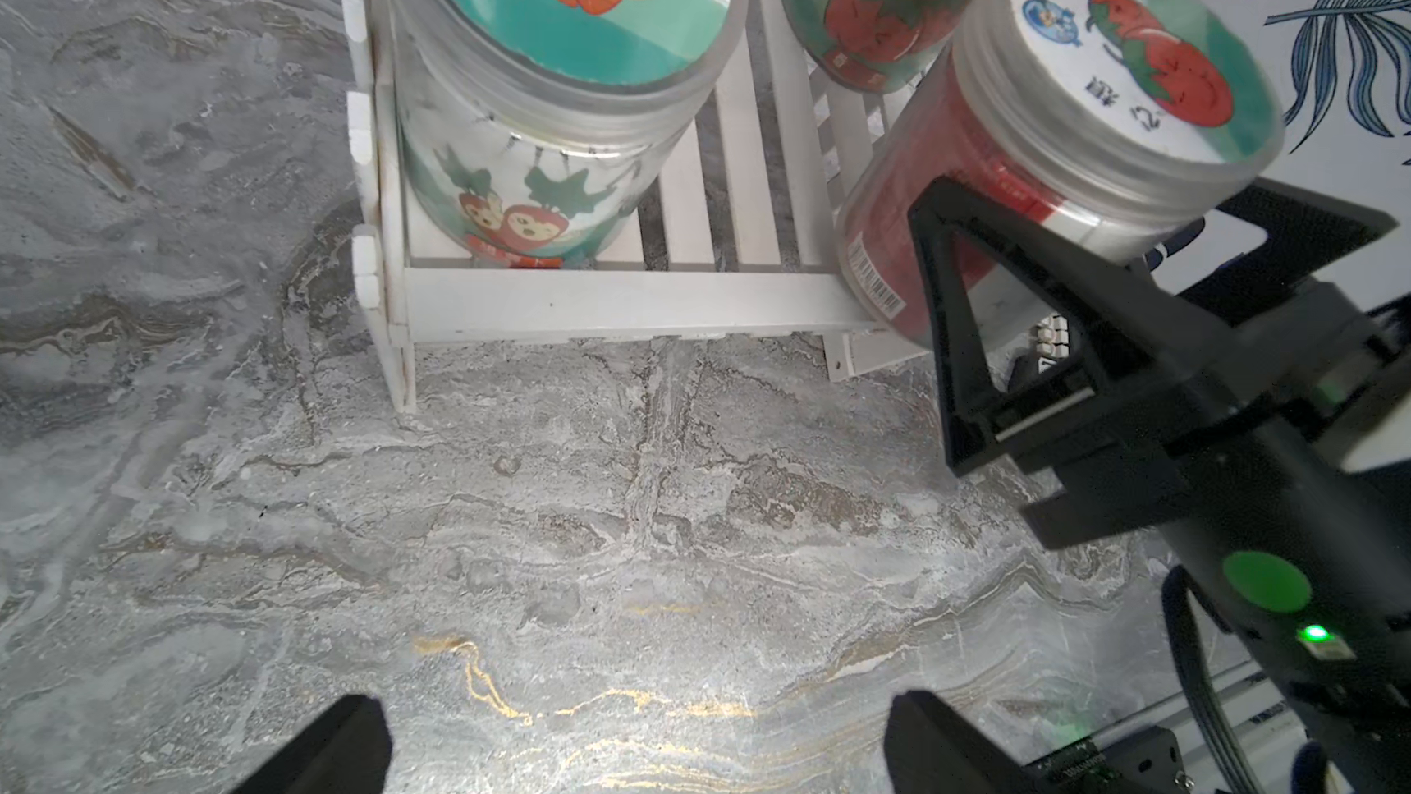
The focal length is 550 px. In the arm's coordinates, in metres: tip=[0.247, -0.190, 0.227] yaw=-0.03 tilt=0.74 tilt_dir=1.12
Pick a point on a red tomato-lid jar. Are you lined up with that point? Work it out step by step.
Red tomato-lid jar: pixel (1096, 105)
Spot straight below the gripper: (497, 597)
Error right in the image ≈ 0.119 m
Error up in the image ≈ 0.131 m
Image right, in the arm's axes = (cos(yaw), sin(yaw)) = (cos(-0.03), sin(-0.03)) = (1.000, -0.030)
Image up, in the arm's axes = (-sin(yaw), cos(yaw)) = (0.030, 1.000)
Move = error right × image right + error up × image up = 0.119 × (1.000, -0.030) + 0.131 × (0.030, 1.000) = (0.123, 0.127) m
Target = tip + move = (0.247, -0.190) + (0.123, 0.127) = (0.370, -0.063) m
Distance to move = √(0.123² + 0.127²) = 0.177 m
Lined up (within 0.02 m)? 0.177 ≥ 0.02, so no
